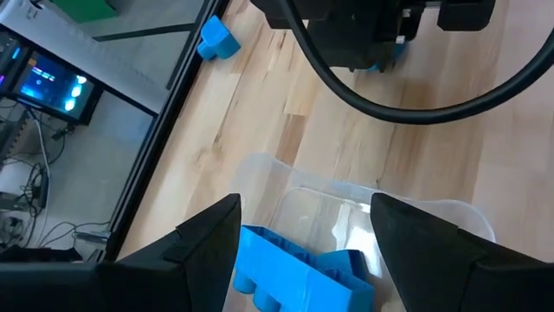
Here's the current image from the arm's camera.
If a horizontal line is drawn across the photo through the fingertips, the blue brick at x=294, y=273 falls below it.
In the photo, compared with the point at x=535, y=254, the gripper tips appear higher.
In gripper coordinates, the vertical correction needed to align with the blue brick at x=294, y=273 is 3.8 inches down.
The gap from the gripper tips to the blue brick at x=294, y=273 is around 4.8 inches.
